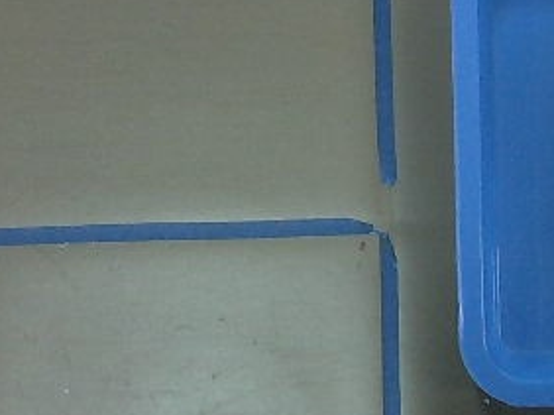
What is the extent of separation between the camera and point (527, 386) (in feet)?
1.571

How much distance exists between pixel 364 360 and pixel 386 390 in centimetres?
2.1

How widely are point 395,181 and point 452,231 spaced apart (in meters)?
0.043

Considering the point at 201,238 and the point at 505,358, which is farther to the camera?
the point at 201,238

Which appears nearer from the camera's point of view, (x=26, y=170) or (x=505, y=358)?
(x=505, y=358)

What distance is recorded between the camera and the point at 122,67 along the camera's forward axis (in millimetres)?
543

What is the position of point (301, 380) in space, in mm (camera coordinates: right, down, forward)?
(15, 99, 528)

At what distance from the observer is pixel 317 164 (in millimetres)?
527

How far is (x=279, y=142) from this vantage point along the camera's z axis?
20.87 inches

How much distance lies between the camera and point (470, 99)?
0.483m

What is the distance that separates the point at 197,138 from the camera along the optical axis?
53.7 centimetres

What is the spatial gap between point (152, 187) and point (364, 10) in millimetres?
159

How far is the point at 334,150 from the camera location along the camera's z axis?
1.724ft

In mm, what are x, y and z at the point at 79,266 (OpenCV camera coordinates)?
(-112, 34, 546)

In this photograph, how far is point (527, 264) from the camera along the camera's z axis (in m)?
0.509

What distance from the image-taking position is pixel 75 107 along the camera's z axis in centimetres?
54.6

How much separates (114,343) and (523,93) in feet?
0.902

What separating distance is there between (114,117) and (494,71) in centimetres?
22.0

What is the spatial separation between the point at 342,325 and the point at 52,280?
0.169m

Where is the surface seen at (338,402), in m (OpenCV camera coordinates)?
(0.036, 0.111, 0.525)
